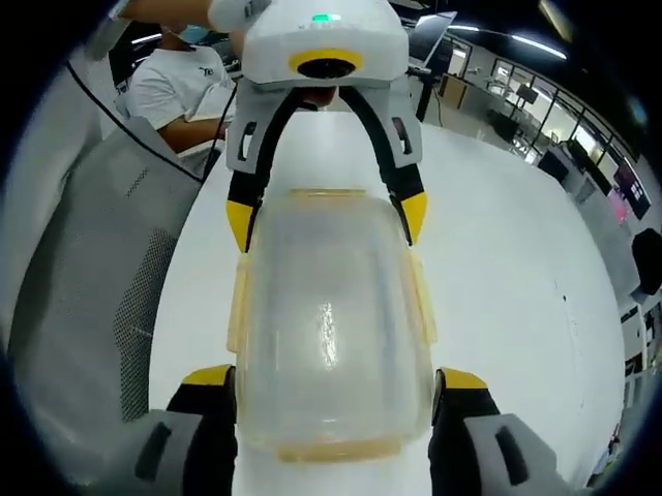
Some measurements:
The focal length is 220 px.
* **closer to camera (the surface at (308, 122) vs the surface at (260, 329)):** the surface at (260, 329)
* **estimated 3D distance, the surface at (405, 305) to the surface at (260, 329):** 107 mm
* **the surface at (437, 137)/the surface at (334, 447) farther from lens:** the surface at (437, 137)
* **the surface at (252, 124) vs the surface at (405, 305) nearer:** the surface at (252, 124)
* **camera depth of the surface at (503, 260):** 236 mm
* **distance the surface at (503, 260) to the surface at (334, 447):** 298 mm
